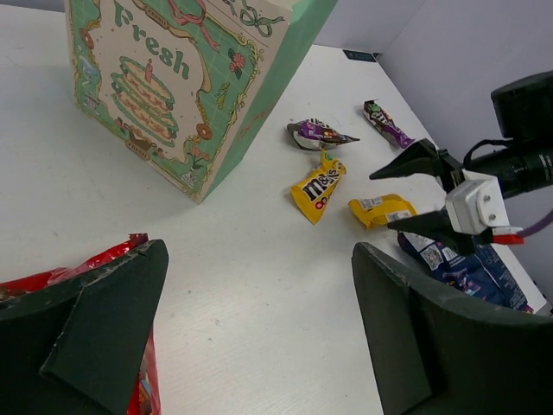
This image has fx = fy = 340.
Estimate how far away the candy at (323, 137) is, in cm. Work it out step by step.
Real span: about 4.4 cm
Edge pixels: (323, 123), (323, 149)
Apparent span = 149 - 123 = 26 px
Depth = focal length * real span / apparent span = 340 * 4.4 / 26 = 57.5 cm
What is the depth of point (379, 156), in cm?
66.3
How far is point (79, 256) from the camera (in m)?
0.345
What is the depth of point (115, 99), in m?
0.379
